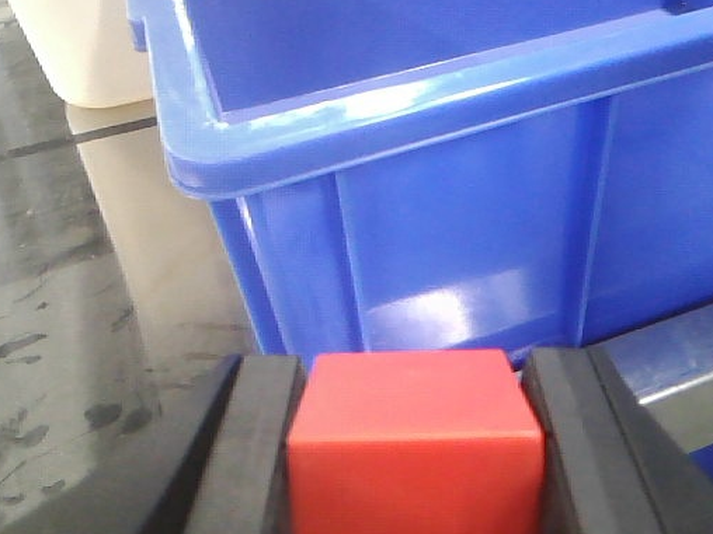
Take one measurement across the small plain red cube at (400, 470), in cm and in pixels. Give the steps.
Physical size ≈ 3.2 cm
Edges: (289, 470), (542, 470)
Apparent size = 542 − 289 = 253 px
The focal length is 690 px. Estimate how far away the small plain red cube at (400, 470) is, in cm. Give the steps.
Depth = focal length × physical size ÷ apparent size = 690 × 3.2 ÷ 253 = 8.7 cm
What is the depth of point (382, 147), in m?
0.22
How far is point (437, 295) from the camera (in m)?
0.28
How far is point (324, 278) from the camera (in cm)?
25.3
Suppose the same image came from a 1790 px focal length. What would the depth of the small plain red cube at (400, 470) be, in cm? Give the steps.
Depth = focal length × physical size ÷ apparent size = 1790 × 3.2 ÷ 253 = 22.6 cm
